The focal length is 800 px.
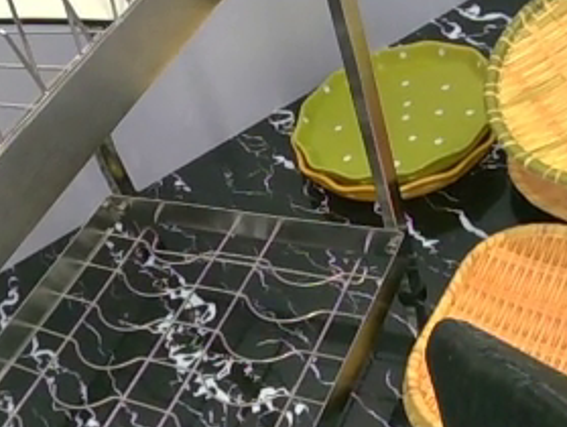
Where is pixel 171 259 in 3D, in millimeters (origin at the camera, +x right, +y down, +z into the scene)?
(-107, 43, 745)

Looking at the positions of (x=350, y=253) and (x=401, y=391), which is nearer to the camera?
(x=401, y=391)

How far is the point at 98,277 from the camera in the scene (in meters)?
0.727

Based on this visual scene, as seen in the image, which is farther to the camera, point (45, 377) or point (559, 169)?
point (45, 377)

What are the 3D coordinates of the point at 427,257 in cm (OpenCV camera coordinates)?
(11.8, 3.7, 67.0)

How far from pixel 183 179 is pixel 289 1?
0.213 metres

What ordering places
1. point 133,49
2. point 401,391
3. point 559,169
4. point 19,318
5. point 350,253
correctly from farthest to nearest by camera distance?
point 350,253
point 19,318
point 401,391
point 559,169
point 133,49

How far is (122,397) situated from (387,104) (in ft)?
1.239

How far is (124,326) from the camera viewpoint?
0.695 meters

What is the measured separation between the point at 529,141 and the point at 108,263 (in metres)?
0.386

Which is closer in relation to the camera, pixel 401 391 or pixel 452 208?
pixel 401 391

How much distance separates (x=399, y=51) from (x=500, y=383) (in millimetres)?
738

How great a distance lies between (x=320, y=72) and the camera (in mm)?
889

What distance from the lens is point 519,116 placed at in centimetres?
56.1

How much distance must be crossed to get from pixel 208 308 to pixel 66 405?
5.74 inches

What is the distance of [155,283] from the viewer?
726mm

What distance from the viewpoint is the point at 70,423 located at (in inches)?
24.73

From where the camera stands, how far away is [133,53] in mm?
300

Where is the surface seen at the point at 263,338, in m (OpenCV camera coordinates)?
(-0.018, 0.102, 0.646)

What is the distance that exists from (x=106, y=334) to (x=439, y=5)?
0.540 m

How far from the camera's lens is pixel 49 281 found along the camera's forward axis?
2.159 feet

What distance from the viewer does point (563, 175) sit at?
0.525 m

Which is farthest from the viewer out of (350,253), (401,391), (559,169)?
(350,253)
